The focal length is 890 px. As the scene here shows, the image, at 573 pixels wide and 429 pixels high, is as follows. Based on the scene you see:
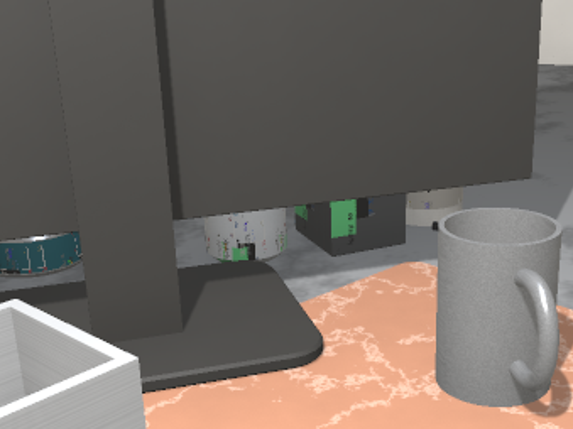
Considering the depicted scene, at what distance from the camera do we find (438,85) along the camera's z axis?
58.7 centimetres

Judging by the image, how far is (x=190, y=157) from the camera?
558 mm

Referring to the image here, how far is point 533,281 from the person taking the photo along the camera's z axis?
0.436m

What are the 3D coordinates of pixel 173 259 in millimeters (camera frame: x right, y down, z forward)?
(-69, 27, 545)

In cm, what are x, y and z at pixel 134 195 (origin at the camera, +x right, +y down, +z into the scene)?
(-8.9, -1.1, 52.8)

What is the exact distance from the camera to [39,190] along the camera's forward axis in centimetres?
53.9

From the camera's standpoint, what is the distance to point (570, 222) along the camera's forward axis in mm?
765

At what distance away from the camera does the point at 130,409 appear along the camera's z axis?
0.395 m

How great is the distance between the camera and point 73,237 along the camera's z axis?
0.701m

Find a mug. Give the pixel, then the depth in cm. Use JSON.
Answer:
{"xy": [497, 304], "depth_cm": 45.8}

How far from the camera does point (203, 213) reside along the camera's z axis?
0.570 meters

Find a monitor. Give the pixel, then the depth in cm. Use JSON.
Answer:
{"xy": [259, 56], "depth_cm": 55.1}
